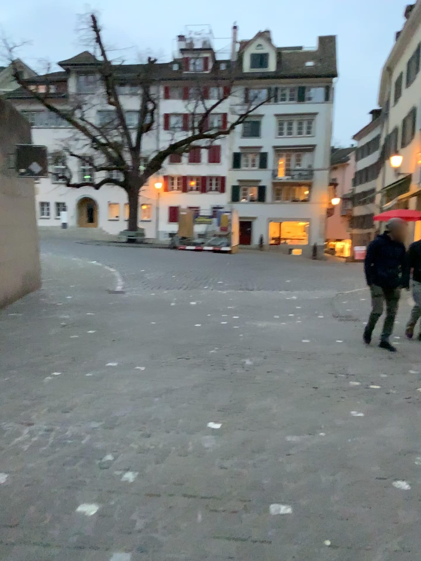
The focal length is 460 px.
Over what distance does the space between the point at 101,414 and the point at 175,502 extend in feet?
3.98

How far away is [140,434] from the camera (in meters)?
3.10

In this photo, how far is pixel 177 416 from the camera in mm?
3432

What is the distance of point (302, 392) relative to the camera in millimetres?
4121

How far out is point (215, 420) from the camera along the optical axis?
339 cm

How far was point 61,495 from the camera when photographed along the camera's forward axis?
92.0 inches

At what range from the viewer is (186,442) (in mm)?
3016

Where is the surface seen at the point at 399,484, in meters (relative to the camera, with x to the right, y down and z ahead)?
(1.09, 1.20, 2.66)

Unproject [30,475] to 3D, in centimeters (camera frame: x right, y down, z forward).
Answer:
(-97, 109, 250)

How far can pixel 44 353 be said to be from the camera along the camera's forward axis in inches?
187

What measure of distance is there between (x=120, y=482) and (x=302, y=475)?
103 cm

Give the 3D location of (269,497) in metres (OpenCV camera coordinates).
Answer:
(0.32, 1.18, 2.44)

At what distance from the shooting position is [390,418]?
3.64 meters

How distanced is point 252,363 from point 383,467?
2.12 metres

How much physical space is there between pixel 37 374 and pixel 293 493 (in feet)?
8.57

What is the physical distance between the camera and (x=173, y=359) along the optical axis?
4855 millimetres
